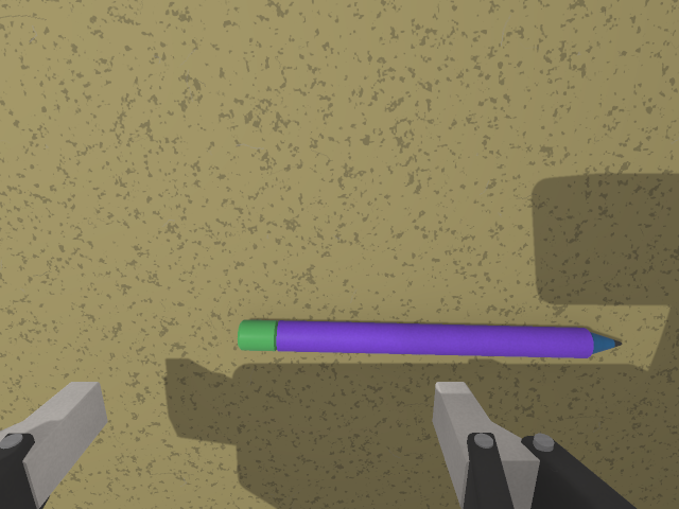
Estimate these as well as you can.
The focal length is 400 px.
The spot at pixel (166, 311) closer than the spot at pixel (601, 64)?
no
Given 0.24 meters, is the marker at (420, 338) nearer the camera than that?
yes
How far is the spot at pixel (49, 273) from the marker at (420, 338)? Round it.
My estimate is 0.14 meters.
What's the distance to the spot at pixel (74, 65) from the camera position? Round it.
0.13 meters from the camera.
depth from camera for the spot at pixel (345, 209)
Round it.
Approximately 0.14 meters.
Is the spot at pixel (601, 87) more than 0.17 meters from where the picture was taken?
no
